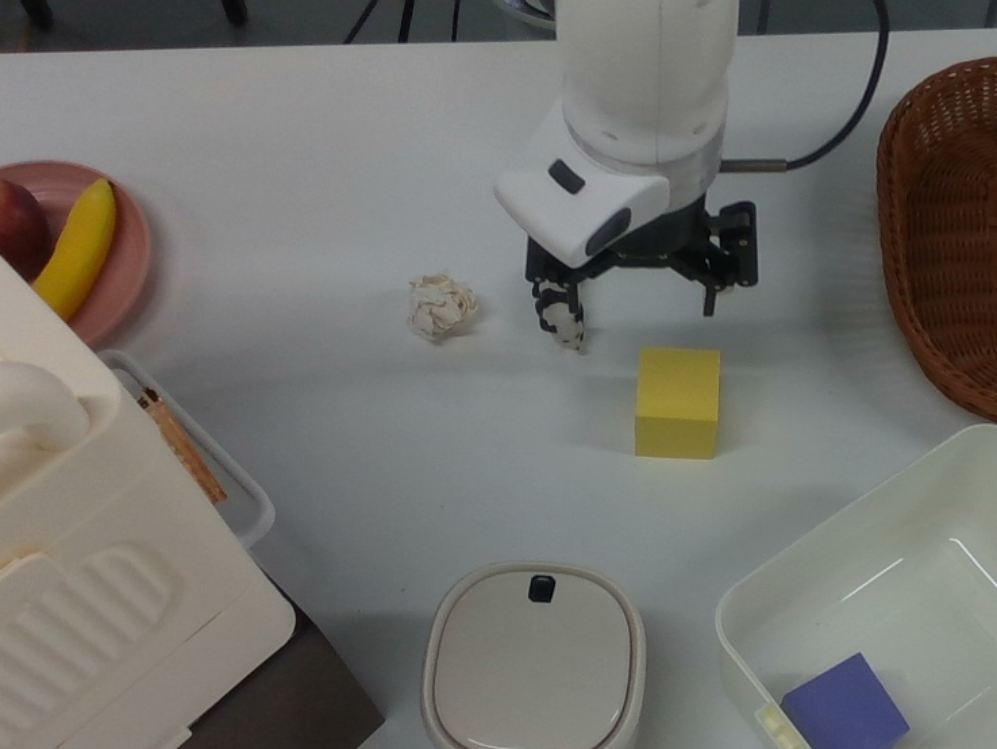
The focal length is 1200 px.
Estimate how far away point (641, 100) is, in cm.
57.5
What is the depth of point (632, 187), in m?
0.626
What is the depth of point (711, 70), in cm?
57.5
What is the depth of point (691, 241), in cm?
74.8
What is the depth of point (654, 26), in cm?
53.3
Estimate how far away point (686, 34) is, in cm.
54.2
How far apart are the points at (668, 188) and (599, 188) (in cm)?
3.8
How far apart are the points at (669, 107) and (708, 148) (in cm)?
5.4
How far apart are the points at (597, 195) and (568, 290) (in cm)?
17.8
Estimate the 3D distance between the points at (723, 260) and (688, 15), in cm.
26.9
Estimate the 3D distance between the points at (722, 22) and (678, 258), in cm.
21.5
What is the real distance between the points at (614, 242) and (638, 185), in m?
0.084
